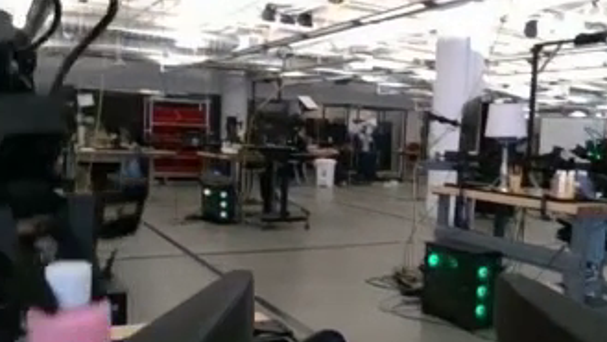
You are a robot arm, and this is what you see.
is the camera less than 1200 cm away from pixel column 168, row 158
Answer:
yep
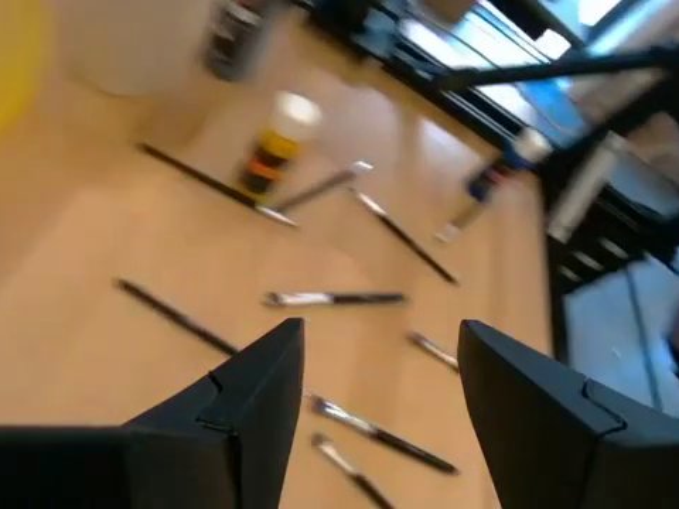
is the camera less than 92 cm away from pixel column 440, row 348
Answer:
yep
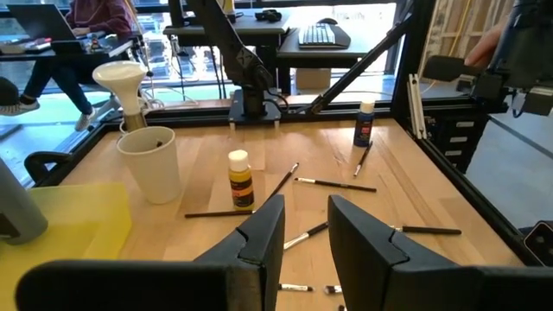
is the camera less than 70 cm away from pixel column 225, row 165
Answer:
yep
